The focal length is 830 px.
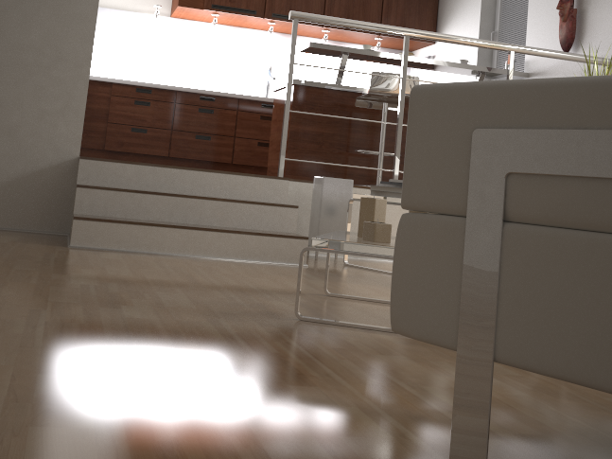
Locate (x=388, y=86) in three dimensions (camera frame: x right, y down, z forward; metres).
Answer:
(0.60, -1.03, 5.98)

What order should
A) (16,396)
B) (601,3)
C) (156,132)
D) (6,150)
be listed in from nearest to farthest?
1. (16,396)
2. (6,150)
3. (601,3)
4. (156,132)

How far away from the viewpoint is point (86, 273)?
3157 mm

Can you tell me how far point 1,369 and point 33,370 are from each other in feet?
0.19

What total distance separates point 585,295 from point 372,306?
203 centimetres

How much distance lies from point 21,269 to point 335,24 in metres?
2.81

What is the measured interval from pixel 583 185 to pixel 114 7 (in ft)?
25.6

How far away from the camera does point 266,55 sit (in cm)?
866

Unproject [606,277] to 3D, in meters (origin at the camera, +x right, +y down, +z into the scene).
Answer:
(0.37, 0.06, 1.06)

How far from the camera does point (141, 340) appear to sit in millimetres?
2020

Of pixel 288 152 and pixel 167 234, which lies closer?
pixel 167 234

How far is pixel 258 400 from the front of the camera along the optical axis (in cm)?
159

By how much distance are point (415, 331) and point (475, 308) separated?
0.12m

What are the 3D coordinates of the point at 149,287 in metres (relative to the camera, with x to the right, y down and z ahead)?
(-0.55, 0.20, 2.96)

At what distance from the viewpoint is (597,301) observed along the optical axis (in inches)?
42.0

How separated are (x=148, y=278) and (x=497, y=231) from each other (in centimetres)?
220

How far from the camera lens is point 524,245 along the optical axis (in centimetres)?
115

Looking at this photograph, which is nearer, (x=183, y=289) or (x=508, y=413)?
(x=508, y=413)

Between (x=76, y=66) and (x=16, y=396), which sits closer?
(x=16, y=396)

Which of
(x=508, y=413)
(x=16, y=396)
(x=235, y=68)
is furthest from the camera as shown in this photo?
(x=235, y=68)

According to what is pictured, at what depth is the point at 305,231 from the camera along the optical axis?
5.17 meters

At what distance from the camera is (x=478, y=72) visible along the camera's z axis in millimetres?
6714

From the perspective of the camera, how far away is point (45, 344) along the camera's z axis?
6.11 feet
